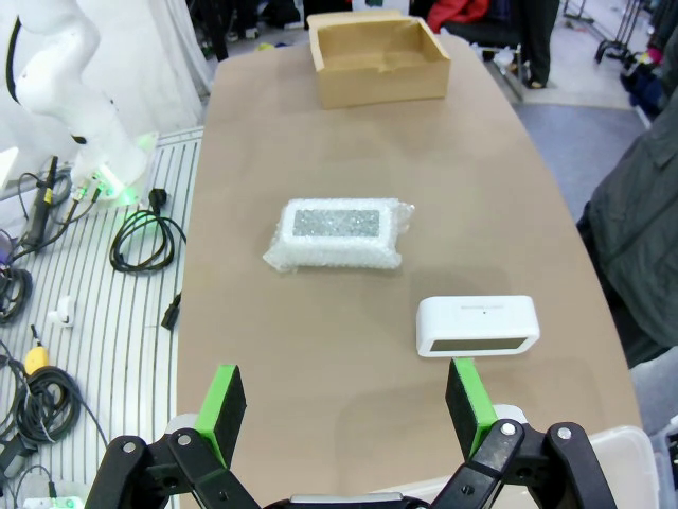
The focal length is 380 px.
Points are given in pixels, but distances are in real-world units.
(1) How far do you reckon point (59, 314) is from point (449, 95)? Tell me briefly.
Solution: 867 millimetres
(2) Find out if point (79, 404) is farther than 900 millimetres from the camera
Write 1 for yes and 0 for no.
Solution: 0
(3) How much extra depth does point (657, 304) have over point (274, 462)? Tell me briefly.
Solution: Point (657, 304) is 85 millimetres farther back.
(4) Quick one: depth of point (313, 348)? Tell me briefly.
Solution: Roughly 461 millimetres from the viewpoint.
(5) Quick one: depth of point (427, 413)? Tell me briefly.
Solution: Looks like 412 millimetres.
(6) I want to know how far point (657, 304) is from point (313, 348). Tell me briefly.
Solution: Close to 556 millimetres.
